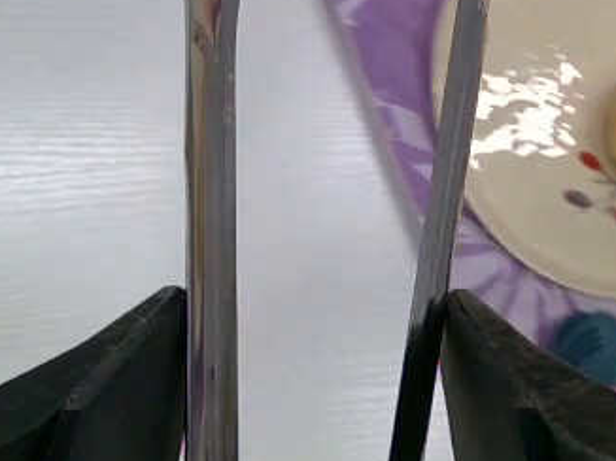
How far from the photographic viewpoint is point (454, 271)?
344mm

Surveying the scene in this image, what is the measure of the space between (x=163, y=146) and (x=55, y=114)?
1.87 inches

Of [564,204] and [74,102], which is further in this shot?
[564,204]

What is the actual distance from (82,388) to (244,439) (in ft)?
0.836

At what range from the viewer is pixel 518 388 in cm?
9.2

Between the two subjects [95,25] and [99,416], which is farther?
[95,25]

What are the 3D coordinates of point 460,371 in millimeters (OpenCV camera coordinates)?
(27, 24, 127)

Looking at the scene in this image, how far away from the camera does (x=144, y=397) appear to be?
0.379 feet

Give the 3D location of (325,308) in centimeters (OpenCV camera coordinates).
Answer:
(0.9, 3.6, 34.4)

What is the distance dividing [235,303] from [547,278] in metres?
0.149

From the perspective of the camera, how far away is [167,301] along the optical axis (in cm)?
13.7

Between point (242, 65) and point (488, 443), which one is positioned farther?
point (242, 65)

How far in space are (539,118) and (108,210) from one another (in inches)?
8.02

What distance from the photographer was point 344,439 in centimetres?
34.7

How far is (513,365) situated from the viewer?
10.0 cm

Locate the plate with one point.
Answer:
(569, 8)

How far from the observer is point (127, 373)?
0.107 m

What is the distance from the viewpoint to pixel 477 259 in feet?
1.132
